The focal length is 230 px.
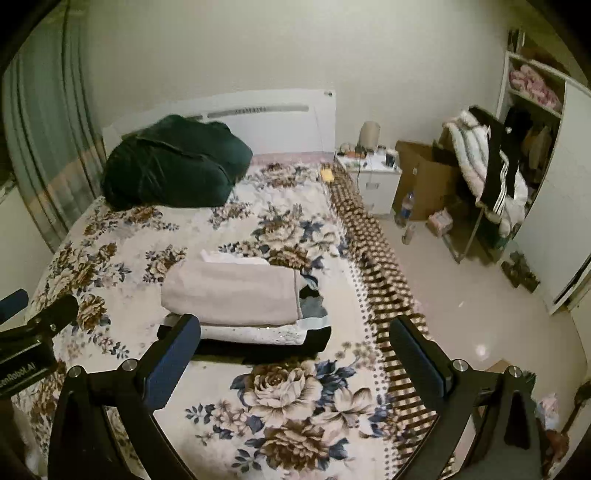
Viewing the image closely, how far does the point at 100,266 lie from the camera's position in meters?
0.774

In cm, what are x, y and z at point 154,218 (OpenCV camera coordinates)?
(-70.5, -15.4, 101.5)

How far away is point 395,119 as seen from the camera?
157.4 centimetres

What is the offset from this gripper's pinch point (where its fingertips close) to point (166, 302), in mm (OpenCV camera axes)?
(-293, 91, 333)

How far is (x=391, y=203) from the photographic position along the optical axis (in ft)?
5.703

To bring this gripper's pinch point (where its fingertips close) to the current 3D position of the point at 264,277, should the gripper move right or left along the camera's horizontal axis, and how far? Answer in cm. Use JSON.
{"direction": "left", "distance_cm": 6.8}

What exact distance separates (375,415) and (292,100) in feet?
5.862

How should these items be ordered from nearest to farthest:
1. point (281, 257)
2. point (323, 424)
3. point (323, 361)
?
1. point (323, 424)
2. point (323, 361)
3. point (281, 257)

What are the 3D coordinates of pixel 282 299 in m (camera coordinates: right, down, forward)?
(-0.022, 0.116, 0.509)

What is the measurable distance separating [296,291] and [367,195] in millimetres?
1366

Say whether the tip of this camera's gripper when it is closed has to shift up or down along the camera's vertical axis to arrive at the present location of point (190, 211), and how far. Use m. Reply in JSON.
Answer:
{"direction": "up", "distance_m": 0.223}

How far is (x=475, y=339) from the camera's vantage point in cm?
102.4

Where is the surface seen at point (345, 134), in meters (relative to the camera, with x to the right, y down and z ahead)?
(0.434, -0.922, 1.664)

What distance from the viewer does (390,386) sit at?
48.8cm

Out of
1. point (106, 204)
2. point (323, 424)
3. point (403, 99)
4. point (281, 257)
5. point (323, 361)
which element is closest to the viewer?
point (323, 424)

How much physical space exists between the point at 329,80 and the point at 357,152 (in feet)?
2.047

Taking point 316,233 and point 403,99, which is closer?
point 316,233

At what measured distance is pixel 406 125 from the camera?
161.3 centimetres

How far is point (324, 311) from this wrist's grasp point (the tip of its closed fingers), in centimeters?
47.3

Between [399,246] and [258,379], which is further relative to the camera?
[399,246]

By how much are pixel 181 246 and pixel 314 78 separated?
1468 mm

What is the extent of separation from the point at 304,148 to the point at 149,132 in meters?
1.120

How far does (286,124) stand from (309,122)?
0.173 m

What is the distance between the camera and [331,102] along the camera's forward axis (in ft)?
4.699

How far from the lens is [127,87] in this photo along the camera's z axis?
3.672ft

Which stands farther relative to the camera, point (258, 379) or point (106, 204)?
point (106, 204)

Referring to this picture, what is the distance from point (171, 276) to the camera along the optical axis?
1.594 feet
